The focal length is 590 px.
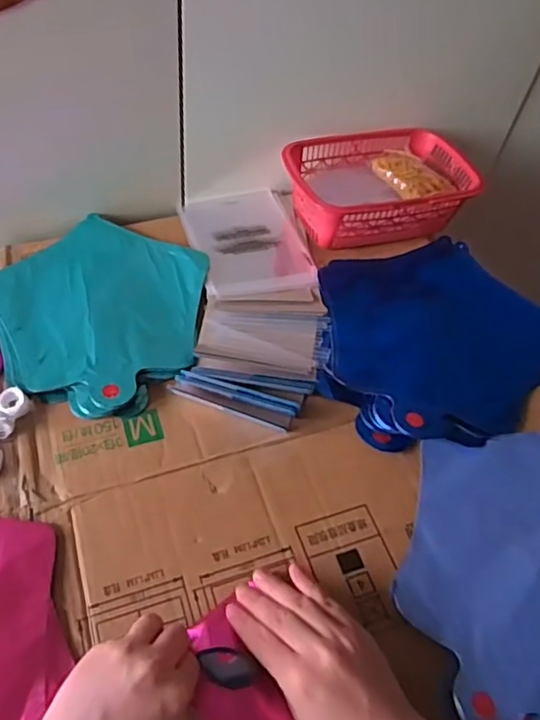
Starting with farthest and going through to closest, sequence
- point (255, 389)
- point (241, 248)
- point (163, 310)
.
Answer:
point (241, 248), point (163, 310), point (255, 389)

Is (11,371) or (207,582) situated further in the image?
(11,371)

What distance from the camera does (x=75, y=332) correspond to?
58.4cm

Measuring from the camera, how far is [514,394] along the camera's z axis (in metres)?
0.609

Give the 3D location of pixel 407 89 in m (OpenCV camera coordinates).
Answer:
(0.174, -0.357, 0.760)

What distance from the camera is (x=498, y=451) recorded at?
57.8 centimetres

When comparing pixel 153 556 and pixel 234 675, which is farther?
pixel 153 556

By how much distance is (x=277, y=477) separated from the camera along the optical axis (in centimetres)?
53.2

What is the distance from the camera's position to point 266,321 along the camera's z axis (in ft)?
1.987

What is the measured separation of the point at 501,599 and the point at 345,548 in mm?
119

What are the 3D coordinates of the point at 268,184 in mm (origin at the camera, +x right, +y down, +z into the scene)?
(-7, -240, 773)

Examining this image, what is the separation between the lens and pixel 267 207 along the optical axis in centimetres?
76.6

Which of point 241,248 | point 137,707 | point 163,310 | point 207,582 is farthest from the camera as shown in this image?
point 241,248

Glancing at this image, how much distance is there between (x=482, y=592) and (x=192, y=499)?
0.775 ft

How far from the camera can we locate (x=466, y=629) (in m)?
0.477

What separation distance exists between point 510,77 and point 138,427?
64.5 cm

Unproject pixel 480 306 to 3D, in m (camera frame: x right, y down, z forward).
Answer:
(0.222, -0.063, 0.666)

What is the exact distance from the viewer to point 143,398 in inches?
22.03

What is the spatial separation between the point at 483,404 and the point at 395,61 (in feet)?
1.460

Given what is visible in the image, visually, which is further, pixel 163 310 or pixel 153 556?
pixel 163 310

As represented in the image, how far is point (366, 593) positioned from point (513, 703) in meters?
0.112

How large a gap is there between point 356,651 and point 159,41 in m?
0.631

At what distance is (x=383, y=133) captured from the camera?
2.494 feet
